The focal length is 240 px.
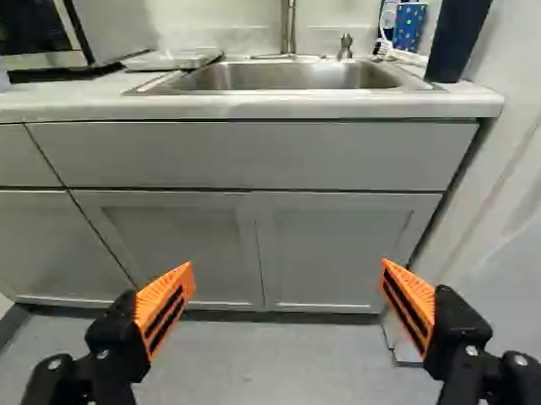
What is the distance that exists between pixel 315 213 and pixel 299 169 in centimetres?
13.6

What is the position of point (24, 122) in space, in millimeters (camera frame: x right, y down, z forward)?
(-503, -163, 512)

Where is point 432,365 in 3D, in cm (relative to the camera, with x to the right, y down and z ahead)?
(8.0, 8.1, 10.8)

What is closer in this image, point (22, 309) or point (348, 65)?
point (348, 65)

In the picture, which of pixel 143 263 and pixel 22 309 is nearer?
pixel 143 263

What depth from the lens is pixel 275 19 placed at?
87.4 centimetres

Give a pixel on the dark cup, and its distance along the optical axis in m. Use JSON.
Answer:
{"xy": [461, 32], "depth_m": 0.438}

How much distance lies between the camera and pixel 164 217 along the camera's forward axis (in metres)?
0.637

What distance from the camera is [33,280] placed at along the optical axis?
88.0 cm

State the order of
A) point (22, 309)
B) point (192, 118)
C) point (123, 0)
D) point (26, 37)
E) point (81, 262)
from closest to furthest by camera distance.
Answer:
1. point (192, 118)
2. point (26, 37)
3. point (123, 0)
4. point (81, 262)
5. point (22, 309)

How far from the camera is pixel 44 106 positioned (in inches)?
19.34

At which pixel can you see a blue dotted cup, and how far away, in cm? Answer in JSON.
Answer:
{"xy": [410, 26], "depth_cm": 69.8}

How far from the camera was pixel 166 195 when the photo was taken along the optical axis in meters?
0.591

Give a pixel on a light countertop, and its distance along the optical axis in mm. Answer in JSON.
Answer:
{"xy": [48, 103], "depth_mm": 494}

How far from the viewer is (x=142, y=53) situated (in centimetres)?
81.7

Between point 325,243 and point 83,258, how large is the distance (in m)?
0.758

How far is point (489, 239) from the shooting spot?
43.8 centimetres

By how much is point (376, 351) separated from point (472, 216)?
64.4 centimetres

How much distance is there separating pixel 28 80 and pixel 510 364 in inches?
40.33

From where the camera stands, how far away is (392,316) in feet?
2.731

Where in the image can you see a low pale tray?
(174, 59)
